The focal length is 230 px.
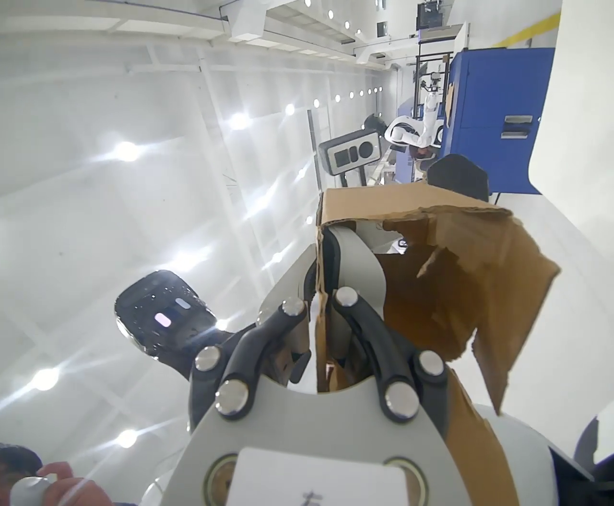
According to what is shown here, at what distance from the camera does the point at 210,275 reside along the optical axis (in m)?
3.964

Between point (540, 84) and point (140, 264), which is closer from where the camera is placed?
point (540, 84)

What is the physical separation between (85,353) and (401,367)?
4.182 meters

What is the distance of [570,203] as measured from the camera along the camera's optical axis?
1.261 ft

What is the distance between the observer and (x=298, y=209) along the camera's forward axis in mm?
5648

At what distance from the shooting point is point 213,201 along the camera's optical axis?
3919 mm

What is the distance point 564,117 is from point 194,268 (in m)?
4.222

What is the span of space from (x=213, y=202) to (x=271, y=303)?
4.276m

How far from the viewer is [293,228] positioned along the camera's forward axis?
5.559 meters

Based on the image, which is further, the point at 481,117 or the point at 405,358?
the point at 481,117

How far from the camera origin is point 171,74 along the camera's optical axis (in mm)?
3214

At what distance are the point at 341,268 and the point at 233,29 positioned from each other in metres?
5.232

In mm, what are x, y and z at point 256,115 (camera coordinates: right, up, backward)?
(-1202, 2530, -4502)

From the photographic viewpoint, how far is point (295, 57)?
17.061 feet

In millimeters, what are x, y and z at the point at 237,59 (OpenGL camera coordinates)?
(-1486, 3361, -4042)

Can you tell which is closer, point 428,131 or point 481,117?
point 481,117

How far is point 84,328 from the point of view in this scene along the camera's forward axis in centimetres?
261.9

